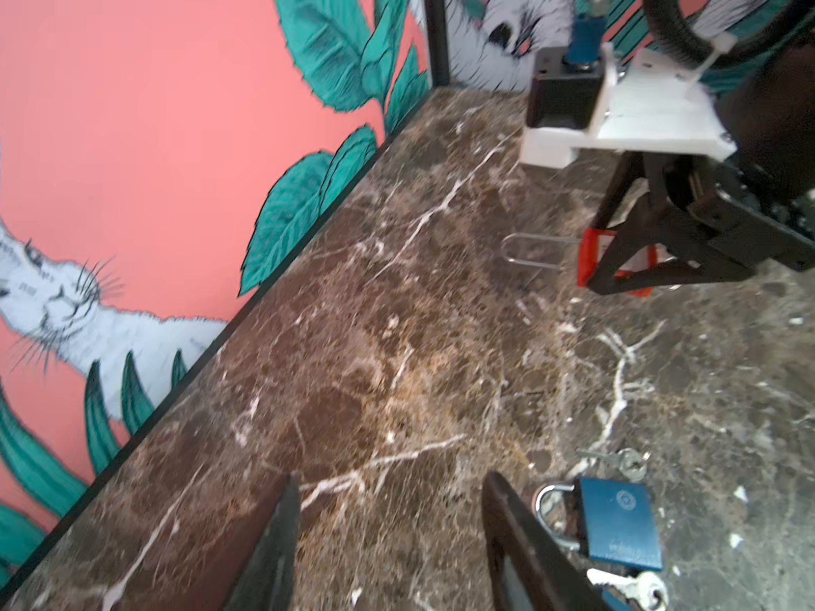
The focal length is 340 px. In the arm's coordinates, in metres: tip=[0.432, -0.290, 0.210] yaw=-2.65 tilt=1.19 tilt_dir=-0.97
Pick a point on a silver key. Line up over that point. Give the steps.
Silver key: pixel (643, 588)
Spot straight below the gripper: (452, 561)
Gap right in the picture: about 0.111 m
Gap up in the picture: about -0.015 m
Picture right, in the arm's axes = (cos(yaw), sin(yaw)) = (cos(-2.65), sin(-2.65)) = (-0.882, -0.472)
Picture up, in the arm's axes = (-sin(yaw), cos(yaw)) = (0.472, -0.882)
Move = gap right * picture right + gap up * picture up = 0.111 * (-0.882, -0.472) + (-0.015) * (0.472, -0.882) = (-0.105, -0.039) m
Goal = tip + move = (0.432, -0.290) + (-0.105, -0.039) = (0.327, -0.329) m
Distance to move = sqrt((-0.105)^2 + (-0.039)^2) = 0.112 m
Lined up to begin with (within 0.02 m)? 0.112 >= 0.02, so no
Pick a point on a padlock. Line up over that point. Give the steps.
Padlock: pixel (619, 529)
Spot straight below the gripper: (452, 561)
Gap right in the picture: about 0.106 m
Gap up in the picture: about 0.011 m
Picture right, in the arm's axes = (cos(yaw), sin(yaw)) = (cos(-2.65), sin(-2.65)) = (-0.882, -0.472)
Picture up, in the arm's axes = (-sin(yaw), cos(yaw)) = (0.472, -0.882)
Move = gap right * picture right + gap up * picture up = 0.106 * (-0.882, -0.472) + 0.011 * (0.472, -0.882) = (-0.088, -0.060) m
Goal = tip + move = (0.432, -0.290) + (-0.088, -0.060) = (0.344, -0.350) m
Distance to move = sqrt((-0.088)^2 + (-0.060)^2) = 0.107 m
Lined up to begin with (within 0.02 m)? 0.107 >= 0.02, so no
